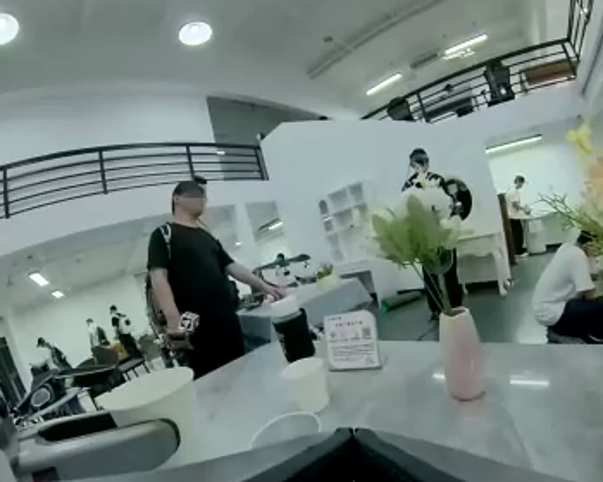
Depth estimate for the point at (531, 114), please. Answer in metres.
3.202 m
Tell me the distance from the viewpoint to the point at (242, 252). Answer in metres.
4.717 m
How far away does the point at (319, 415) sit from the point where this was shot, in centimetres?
34.8 cm
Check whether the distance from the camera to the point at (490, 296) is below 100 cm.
No
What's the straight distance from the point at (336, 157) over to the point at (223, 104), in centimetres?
296.9 cm
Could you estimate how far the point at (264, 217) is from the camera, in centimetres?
532.9 cm
